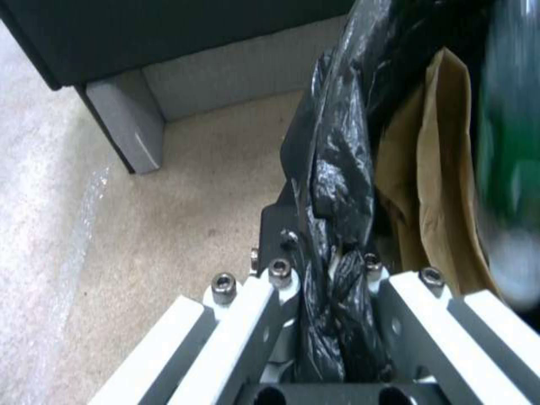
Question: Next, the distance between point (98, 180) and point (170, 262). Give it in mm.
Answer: 246 mm.

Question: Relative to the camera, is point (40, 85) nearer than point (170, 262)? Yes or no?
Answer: No.

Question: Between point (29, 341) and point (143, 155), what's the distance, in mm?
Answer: 280 mm.

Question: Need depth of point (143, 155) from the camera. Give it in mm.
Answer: 507 mm.

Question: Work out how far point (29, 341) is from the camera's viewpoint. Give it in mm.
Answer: 411 mm.

